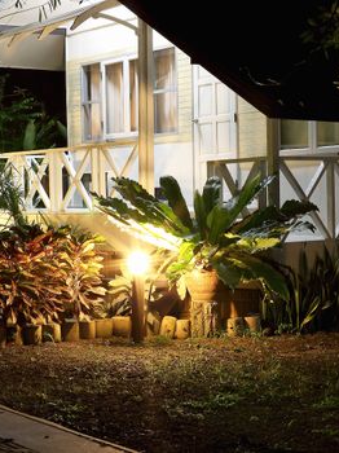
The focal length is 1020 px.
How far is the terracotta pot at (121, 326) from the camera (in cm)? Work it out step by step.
Opposite edges: (121, 316), (121, 337)
Real span ≈ 22.9 cm
Apparent span = 337 - 316 = 21 px
Distance from the camera = focal length · real span / apparent span = 1020 · 22.9 / 21 = 1112.3 cm
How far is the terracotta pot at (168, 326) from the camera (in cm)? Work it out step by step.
Opposite edges: (168, 315), (168, 337)
Real span ≈ 23.6 cm
Apparent span = 337 - 315 = 22 px
Distance from the camera = focal length · real span / apparent span = 1020 · 23.6 / 22 = 1094.2 cm
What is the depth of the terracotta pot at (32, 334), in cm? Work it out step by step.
Opposite edges: (31, 324), (31, 345)
Real span ≈ 21.4 cm
Apparent span = 345 - 324 = 21 px
Distance from the camera = focal length · real span / apparent span = 1020 · 21.4 / 21 = 1039.4 cm
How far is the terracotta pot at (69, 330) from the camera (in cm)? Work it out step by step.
Opposite edges: (70, 319), (70, 341)
Real span ≈ 23.0 cm
Apparent span = 341 - 319 = 22 px
Distance from the camera = focal length · real span / apparent span = 1020 · 23.0 / 22 = 1066.4 cm
